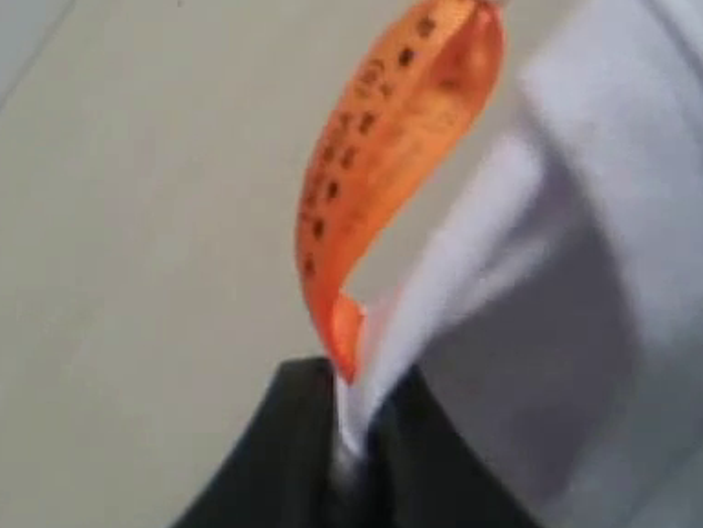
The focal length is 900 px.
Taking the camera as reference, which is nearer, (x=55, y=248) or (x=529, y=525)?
(x=529, y=525)

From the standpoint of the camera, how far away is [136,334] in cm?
34.3

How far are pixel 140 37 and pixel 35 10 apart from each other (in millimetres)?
52

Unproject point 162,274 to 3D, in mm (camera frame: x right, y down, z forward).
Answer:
(-72, 4, 341)

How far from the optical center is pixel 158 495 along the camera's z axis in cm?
33.1

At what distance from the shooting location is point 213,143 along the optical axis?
0.34 metres

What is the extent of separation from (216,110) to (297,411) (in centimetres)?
25.1

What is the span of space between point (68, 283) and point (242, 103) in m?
0.10

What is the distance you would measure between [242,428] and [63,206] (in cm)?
12.3

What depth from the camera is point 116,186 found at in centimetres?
35.5

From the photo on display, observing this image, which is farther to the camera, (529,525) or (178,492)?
(178,492)

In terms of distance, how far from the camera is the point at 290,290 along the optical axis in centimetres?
31.4

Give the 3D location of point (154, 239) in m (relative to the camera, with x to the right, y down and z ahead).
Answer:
(-0.075, -0.010, 0.344)

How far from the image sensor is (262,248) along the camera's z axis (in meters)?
0.32

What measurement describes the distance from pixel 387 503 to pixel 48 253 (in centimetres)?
31.1

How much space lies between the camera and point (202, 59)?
1.125 ft

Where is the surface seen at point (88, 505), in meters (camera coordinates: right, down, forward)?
(-0.098, 0.089, 0.345)

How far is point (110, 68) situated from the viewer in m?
0.36

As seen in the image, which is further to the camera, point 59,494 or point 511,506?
point 59,494

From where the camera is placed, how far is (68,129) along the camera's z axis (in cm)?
37.0

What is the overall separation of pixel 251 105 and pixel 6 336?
14.3 cm
